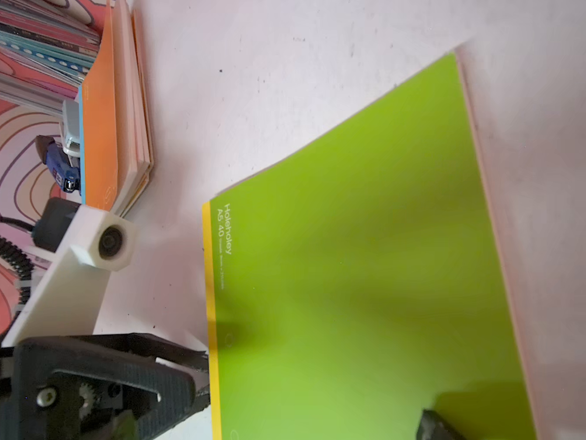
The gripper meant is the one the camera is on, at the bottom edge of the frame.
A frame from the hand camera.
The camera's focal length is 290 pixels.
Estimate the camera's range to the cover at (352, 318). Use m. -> 0.122 m.
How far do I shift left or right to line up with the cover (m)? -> Right by 0.028 m.
